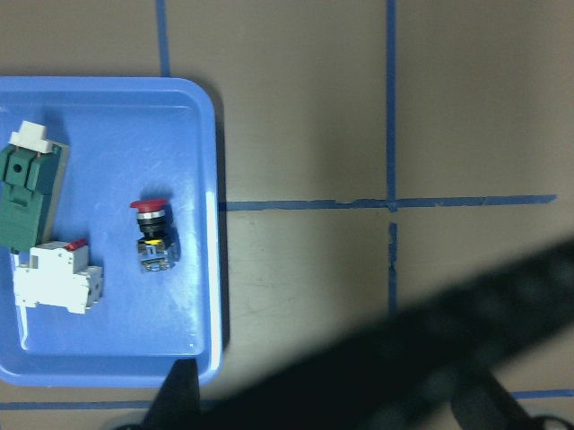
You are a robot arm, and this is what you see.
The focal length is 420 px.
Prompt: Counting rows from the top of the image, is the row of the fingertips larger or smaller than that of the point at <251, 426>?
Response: The row number is smaller for the fingertips.

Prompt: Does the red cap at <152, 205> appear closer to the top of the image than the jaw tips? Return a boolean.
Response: True.

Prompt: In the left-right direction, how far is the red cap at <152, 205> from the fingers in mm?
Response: Around 158 millimeters to the left.

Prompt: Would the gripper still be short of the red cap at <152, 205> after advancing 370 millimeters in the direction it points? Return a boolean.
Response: False

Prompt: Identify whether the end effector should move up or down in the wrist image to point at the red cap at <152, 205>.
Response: Head up to aim at the red cap at <152, 205>.

